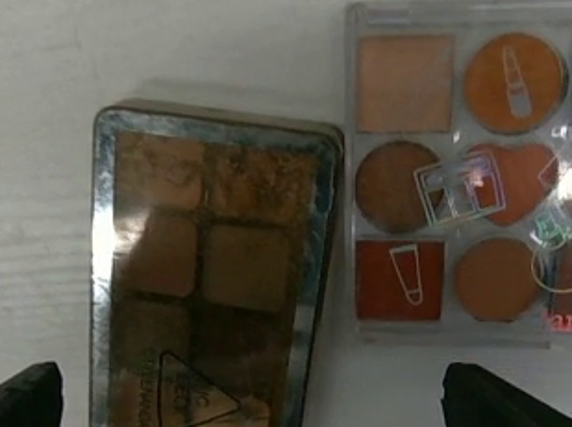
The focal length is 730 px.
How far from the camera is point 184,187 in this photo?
15.3 centimetres

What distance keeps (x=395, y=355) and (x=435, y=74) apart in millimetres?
63

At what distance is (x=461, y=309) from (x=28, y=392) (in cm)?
8.8

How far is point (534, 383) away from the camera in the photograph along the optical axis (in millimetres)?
162

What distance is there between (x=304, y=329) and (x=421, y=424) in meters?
0.039

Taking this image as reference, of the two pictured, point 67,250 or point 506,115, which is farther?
point 67,250

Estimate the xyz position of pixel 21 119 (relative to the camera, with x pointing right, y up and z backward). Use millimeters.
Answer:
(-59, 21, -161)

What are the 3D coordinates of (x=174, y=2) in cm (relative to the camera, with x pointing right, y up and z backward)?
(-2.3, 4.2, -15.0)

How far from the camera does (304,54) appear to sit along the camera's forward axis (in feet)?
0.489

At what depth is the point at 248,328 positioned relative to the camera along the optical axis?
158 millimetres

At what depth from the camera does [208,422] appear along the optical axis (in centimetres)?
16.5

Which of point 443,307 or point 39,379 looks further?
point 443,307

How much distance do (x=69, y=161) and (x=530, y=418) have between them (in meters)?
0.109

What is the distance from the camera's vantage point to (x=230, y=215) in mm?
153

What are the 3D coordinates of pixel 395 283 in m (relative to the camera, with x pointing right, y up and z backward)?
(0.023, -0.015, -0.155)

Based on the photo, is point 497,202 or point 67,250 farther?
point 67,250

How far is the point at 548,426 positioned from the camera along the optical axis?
0.104m

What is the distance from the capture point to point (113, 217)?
0.512 ft

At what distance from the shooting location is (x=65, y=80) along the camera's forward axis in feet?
0.515

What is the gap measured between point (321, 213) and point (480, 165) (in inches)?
1.29

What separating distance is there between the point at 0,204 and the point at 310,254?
0.074 metres
